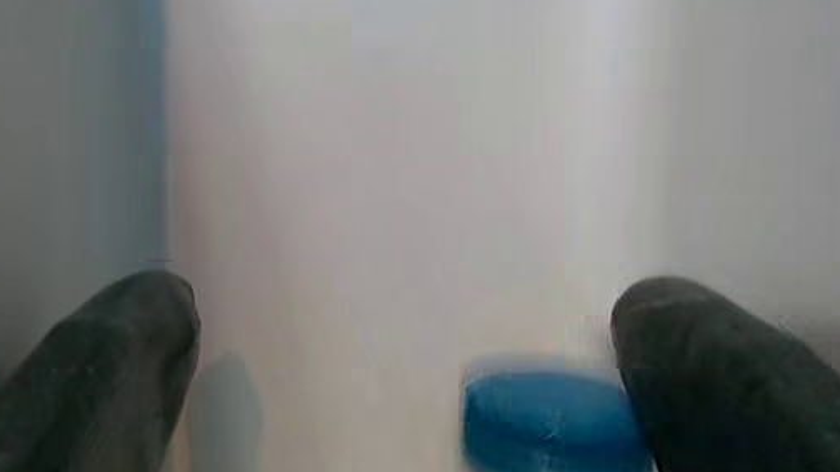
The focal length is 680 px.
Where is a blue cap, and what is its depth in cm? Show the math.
Pixel: (552, 426)
Endpoints: (462, 434), (640, 434)
Size in the image = 640 - 462 = 178 px
Physical size ≈ 2.4 cm
Depth = focal length · physical size / size in the image = 680 · 2.4 / 178 = 9.2 cm
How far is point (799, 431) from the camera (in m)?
0.062
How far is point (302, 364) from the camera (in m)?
0.123
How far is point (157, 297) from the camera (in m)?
0.085
